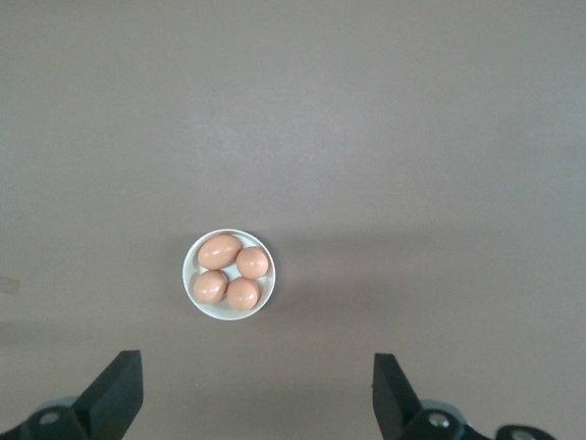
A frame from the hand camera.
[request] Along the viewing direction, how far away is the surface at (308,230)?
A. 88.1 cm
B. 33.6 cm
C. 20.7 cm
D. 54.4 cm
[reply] D
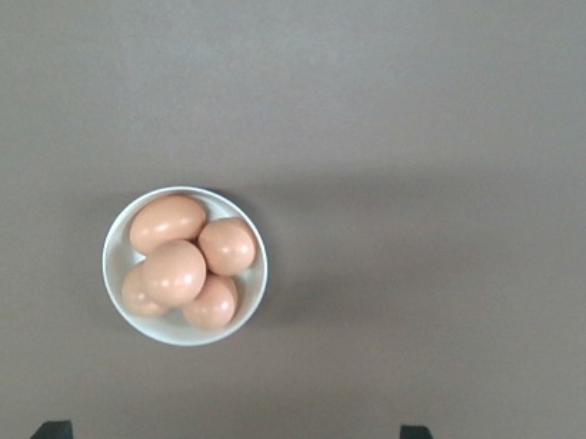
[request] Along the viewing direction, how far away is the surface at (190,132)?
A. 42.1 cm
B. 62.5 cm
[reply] A
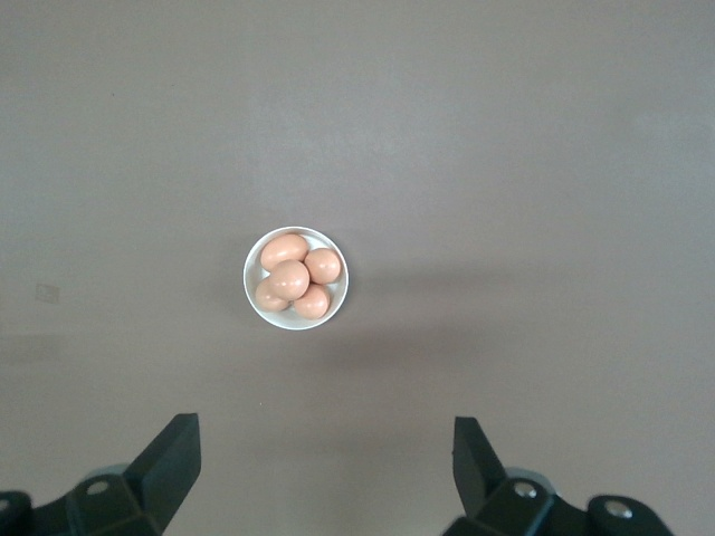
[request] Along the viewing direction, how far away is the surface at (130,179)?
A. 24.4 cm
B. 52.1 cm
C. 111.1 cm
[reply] B
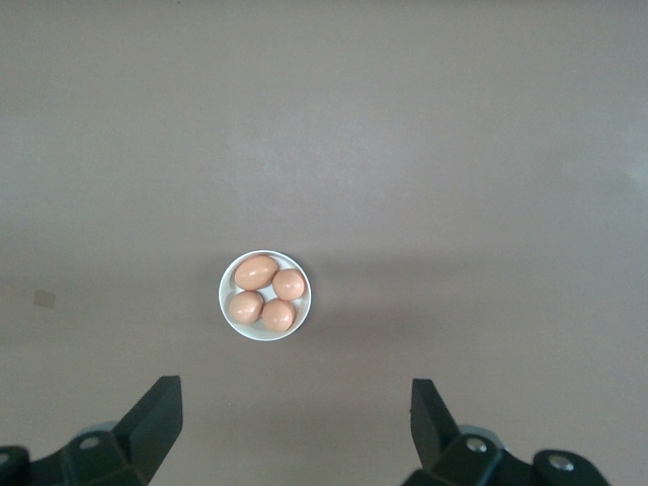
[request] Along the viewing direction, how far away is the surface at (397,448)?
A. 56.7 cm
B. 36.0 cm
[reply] A
